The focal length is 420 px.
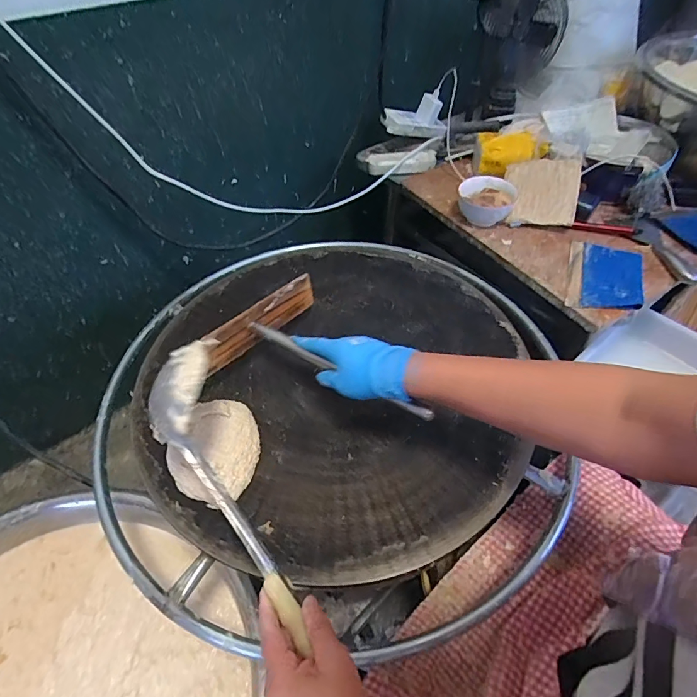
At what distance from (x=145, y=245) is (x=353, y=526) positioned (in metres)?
0.89

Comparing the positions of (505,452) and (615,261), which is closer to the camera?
(505,452)

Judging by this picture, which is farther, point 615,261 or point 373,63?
point 373,63

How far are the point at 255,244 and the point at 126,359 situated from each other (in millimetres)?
585

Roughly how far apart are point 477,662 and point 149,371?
0.61 m

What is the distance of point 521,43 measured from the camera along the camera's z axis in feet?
3.73

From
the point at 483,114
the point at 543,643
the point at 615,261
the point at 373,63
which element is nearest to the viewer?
the point at 543,643

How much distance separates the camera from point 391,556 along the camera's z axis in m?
0.47

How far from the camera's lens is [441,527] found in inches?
19.25

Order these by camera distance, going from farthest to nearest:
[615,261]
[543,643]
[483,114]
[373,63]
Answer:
[483,114] → [373,63] → [615,261] → [543,643]

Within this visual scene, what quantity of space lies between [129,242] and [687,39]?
1.44 metres

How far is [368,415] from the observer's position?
58.7 centimetres

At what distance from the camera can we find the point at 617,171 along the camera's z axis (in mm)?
868

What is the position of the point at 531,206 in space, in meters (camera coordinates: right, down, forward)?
(0.385, -0.298, 0.900)

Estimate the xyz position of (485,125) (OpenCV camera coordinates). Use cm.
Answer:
(33.8, -54.7, 106.1)

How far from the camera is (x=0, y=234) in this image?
0.83 metres

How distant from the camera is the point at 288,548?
1.573ft

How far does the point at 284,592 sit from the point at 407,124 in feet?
3.82

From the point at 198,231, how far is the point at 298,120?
39.2 cm

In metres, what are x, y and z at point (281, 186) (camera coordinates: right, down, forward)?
(-0.187, -0.448, 1.200)

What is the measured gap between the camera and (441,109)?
1.18m

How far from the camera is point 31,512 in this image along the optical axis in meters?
0.68

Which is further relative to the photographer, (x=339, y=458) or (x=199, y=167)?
(x=199, y=167)
